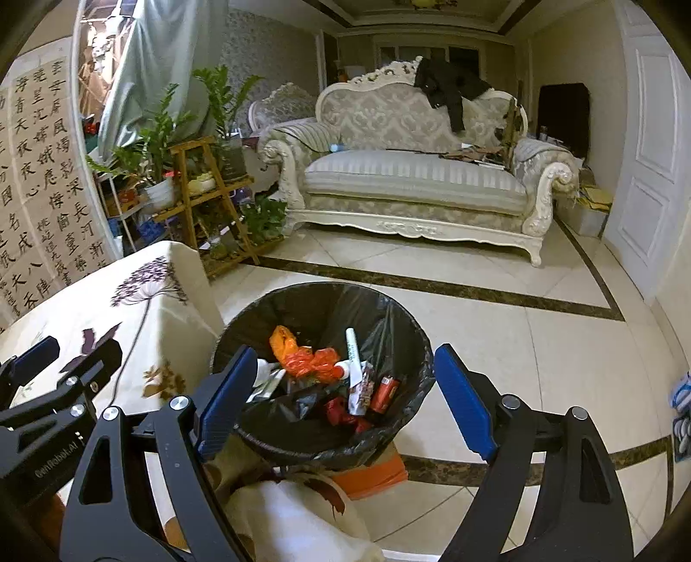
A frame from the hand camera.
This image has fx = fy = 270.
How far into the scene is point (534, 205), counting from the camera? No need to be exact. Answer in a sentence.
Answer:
As far as I can tell, point (534, 205) is 1.2 meters from the camera.
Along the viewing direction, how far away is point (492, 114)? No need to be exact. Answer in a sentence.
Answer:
From where the picture was taken, point (492, 114) is about 1.4 meters away.
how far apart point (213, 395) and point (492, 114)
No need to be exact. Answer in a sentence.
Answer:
Measured in 3D, the distance from point (213, 395) to point (492, 114) is 2.1 meters.
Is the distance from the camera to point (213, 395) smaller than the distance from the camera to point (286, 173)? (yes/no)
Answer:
Yes
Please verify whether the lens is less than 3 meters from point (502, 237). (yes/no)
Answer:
Yes
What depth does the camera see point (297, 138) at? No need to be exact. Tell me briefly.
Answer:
Looking through the camera, point (297, 138) is about 1.4 meters away.
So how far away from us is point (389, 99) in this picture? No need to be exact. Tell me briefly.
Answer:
Point (389, 99) appears at a camera distance of 1.6 meters.
